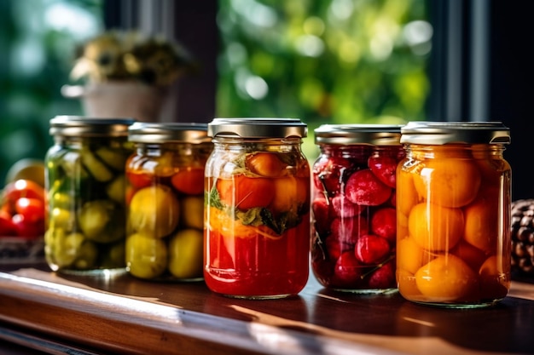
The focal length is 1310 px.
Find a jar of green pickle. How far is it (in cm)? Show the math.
Position in the image: (87, 194)
Endpoints: (84, 272), (89, 117)
Span in the image = √((89 − 84)² + (272 − 117)²) = 155 px
Physical span ≈ 13.3 cm
Distance from the camera = focal length × physical span / span in the image = 1310 × 13.3 / 155 = 112.4 cm
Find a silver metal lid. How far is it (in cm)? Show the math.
Position in the image: (455, 133)
Endpoints: (401, 132), (509, 133)
Span in the image = √((509 − 401)² + (133 − 132)²) = 108 px
Physical span ≈ 7.7 cm
Distance from the camera = focal length × physical span / span in the image = 1310 × 7.7 / 108 = 93.4 cm
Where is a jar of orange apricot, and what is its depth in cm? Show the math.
Position in the image: (453, 214)
Endpoints: (453, 122), (455, 307)
Span in the image = √((455 − 453)² + (307 − 122)²) = 185 px
Physical span ≈ 13.4 cm
Distance from the camera = focal length × physical span / span in the image = 1310 × 13.4 / 185 = 94.9 cm
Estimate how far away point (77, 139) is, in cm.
112.6
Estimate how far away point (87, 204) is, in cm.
111.6
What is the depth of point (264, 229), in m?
0.970
